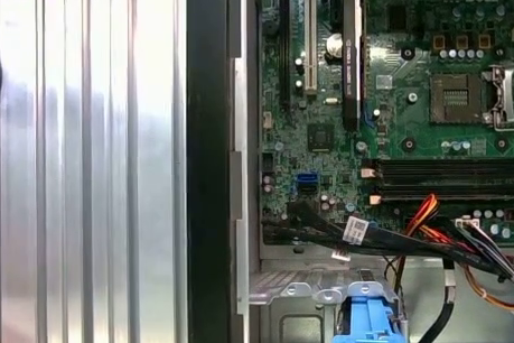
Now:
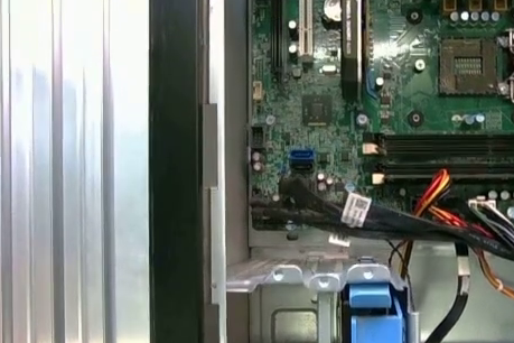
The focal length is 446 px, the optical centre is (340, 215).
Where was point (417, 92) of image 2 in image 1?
[410, 121]
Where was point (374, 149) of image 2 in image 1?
[371, 173]
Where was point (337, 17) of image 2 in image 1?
[338, 54]
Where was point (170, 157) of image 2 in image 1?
[204, 196]
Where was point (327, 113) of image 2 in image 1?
[330, 140]
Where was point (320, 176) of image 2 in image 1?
[324, 197]
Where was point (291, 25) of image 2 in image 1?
[298, 61]
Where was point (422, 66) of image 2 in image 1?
[415, 98]
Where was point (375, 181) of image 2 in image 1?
[372, 201]
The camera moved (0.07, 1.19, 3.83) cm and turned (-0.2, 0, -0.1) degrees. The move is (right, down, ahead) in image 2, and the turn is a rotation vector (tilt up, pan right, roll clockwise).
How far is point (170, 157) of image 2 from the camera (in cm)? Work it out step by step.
In image 1: (204, 196)
Lens distortion: small
Without the rotation = (204, 196) rotated by (0.2, 0, 0.1) degrees = (204, 194)
Disparity in y = 194 - 157 = 37 px
Pixels from centre = 194 - 215 = -21 px
Depth = (focal length * move down - pixels from centre * move ahead) / disparity = (446 * 1.19 - (-21) * 3.83) / 37 = (530.74 - (-80.43)) / 37 = 611.17 / 37 = 16.5 cm
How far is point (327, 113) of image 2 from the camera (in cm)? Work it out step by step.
In image 1: (330, 140)
Lens distortion: small
Without the rotation = (330, 140) rotated by (0.2, 0, 0.1) degrees = (330, 138)
Disparity in y = 138 - 113 = 25 px
Pixels from centre = 138 - 215 = -77 px
Depth = (focal length * move down - pixels from centre * move ahead) / disparity = (446 * 1.19 - (-77) * 3.83) / 25 = (530.74 - (-294.91)) / 25 = 825.65 / 25 = 33.0 cm
